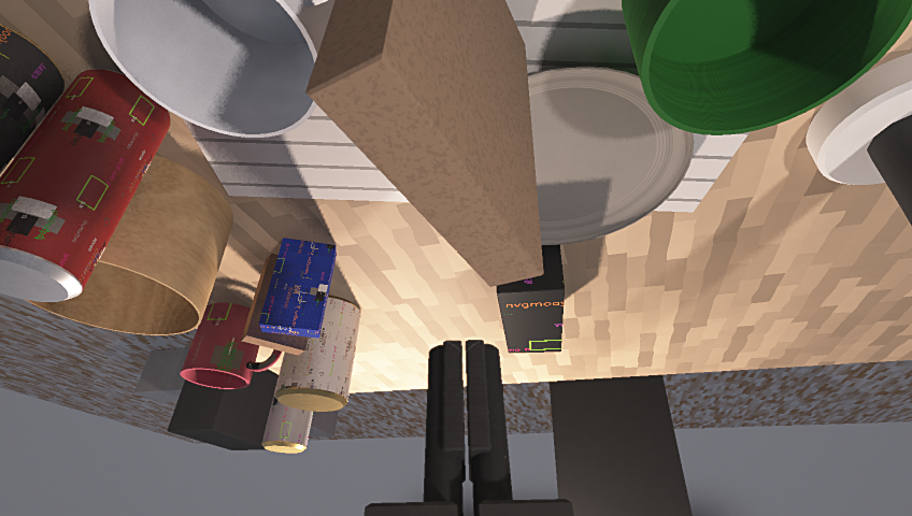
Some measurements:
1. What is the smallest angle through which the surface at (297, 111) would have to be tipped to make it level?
90 deg.
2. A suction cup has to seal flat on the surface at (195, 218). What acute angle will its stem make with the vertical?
88 deg.
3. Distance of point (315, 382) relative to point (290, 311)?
10.6 centimetres.
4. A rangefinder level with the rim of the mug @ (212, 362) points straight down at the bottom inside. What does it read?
7.5 centimetres.
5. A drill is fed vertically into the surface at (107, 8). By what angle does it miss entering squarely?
90 deg.
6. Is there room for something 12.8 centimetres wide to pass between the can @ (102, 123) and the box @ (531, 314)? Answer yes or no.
Yes.
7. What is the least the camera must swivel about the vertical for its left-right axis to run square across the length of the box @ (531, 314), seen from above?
11 deg.
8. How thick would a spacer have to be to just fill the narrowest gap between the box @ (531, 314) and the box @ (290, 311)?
14.7 centimetres.
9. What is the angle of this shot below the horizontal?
33 deg.
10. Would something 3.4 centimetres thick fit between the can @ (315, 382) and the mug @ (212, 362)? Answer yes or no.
No.
